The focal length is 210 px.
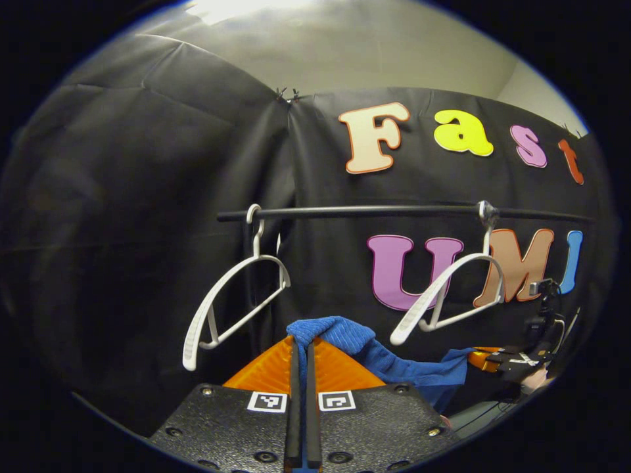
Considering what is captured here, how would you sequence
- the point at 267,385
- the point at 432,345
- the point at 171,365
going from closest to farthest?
the point at 267,385 < the point at 171,365 < the point at 432,345

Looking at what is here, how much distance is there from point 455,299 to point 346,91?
1079 millimetres

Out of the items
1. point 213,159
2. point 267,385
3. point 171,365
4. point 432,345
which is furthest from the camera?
point 432,345

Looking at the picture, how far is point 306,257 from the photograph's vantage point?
79.9 cm

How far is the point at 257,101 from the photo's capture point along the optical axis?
24.66 inches

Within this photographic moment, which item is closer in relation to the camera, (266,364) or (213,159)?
(266,364)

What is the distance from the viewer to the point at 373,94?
0.674 m

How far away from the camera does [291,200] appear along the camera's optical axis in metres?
0.782

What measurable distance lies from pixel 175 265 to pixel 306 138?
740 millimetres

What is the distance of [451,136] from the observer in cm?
54.5

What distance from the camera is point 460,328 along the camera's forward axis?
0.582 m

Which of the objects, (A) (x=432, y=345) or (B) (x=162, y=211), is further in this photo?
(A) (x=432, y=345)

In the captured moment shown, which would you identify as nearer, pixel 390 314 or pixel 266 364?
pixel 266 364

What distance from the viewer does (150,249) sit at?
332 mm

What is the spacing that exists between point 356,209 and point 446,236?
46.6 centimetres

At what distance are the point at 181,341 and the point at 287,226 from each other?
23.47 inches

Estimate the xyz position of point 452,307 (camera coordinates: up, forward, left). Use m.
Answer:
(-0.298, 0.630, -0.523)

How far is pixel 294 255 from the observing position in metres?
0.815

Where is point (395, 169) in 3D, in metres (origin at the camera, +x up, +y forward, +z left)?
(0.255, 0.641, -0.271)

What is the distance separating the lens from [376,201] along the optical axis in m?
0.673

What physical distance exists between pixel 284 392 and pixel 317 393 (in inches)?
0.56

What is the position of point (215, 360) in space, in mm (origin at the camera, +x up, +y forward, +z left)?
(-410, 456, 282)

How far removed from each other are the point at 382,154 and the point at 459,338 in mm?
827
